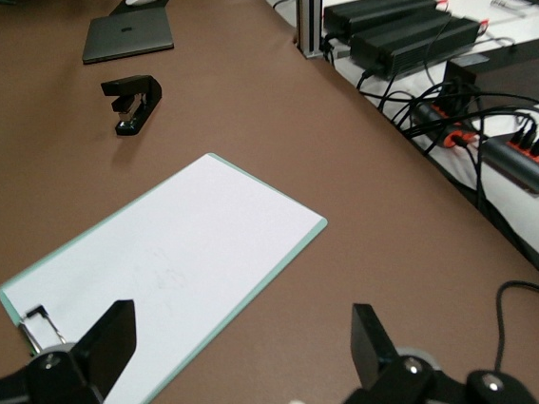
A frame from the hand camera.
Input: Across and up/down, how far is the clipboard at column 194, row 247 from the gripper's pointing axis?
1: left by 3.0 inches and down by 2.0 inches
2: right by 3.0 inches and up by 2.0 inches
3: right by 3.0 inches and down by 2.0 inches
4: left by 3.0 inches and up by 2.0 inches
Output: 1
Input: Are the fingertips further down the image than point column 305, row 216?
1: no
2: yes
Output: 2
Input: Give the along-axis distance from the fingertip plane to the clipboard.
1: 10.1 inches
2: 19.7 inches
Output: 1
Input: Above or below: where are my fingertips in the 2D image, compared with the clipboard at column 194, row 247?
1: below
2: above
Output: 1
